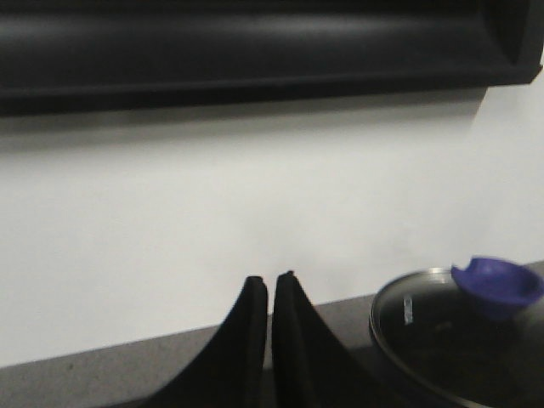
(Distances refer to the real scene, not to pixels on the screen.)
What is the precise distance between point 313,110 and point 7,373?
45.8cm

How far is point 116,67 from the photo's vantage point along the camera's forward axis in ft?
1.215

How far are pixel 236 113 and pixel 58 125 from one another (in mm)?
179

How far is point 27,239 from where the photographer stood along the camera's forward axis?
1.448 ft

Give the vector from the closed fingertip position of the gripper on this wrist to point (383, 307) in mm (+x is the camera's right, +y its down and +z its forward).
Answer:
(91, 65, 226)

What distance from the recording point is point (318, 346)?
0.078 m

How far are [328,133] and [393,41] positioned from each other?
12.2cm

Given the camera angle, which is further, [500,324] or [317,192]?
[317,192]

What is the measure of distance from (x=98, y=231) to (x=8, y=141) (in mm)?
124

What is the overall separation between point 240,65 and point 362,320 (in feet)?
1.184

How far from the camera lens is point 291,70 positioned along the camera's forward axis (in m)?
0.410

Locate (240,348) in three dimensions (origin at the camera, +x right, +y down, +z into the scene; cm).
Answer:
(-0.6, 2.9, 7.6)

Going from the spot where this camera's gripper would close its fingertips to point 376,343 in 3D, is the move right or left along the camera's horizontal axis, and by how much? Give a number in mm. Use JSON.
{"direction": "right", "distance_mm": 76}

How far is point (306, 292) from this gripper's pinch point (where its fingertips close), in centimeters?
47.2

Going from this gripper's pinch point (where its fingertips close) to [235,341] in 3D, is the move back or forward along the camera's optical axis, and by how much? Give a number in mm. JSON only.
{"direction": "back", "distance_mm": 38}

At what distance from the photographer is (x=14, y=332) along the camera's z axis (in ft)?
1.553

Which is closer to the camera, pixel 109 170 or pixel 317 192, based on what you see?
pixel 109 170

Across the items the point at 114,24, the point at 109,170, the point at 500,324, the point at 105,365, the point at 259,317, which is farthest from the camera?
the point at 105,365

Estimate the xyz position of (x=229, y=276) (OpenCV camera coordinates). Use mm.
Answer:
(-55, 113, 528)

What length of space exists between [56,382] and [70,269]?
0.124 metres

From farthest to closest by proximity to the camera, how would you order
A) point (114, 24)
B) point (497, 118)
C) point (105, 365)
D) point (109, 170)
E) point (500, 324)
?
point (497, 118), point (105, 365), point (109, 170), point (114, 24), point (500, 324)

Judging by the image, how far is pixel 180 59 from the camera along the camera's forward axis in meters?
0.387

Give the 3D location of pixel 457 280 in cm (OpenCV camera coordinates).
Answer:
(12.8, 6.4, 29.3)

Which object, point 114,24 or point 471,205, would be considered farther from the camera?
point 471,205

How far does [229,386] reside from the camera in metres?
0.064

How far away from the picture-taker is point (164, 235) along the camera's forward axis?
0.484m

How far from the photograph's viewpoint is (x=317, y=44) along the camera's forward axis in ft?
1.408
